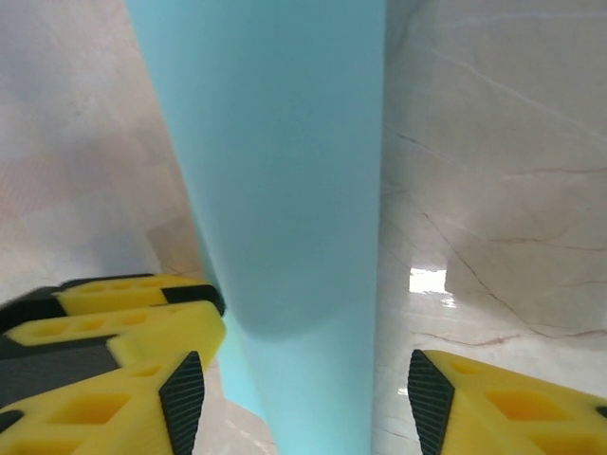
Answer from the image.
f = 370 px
Along the camera's viewing axis, pixel <105, 251> is 19.4 cm out.
Along the camera's viewing axis, pixel <400, 98> is 8.9 cm out.
Comparing pixel <178, 368> with pixel <265, 257>, the nearer to the camera is pixel <178, 368>.
